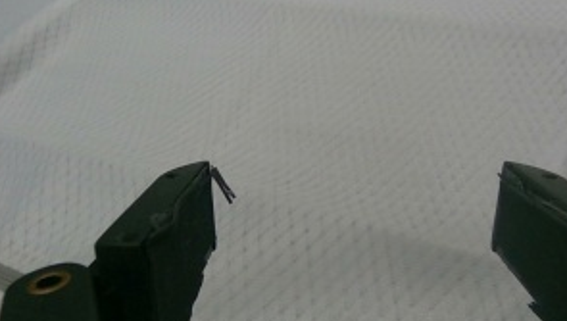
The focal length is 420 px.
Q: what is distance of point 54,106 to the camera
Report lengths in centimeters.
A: About 28.1 centimeters.
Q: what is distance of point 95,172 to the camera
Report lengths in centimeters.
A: About 24.1 centimeters.
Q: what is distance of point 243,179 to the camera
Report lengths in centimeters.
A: About 21.9 centimeters.
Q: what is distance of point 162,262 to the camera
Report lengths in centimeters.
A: About 7.4 centimeters.
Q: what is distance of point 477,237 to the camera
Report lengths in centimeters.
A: About 17.9 centimeters.
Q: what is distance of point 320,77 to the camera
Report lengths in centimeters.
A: About 25.3 centimeters.
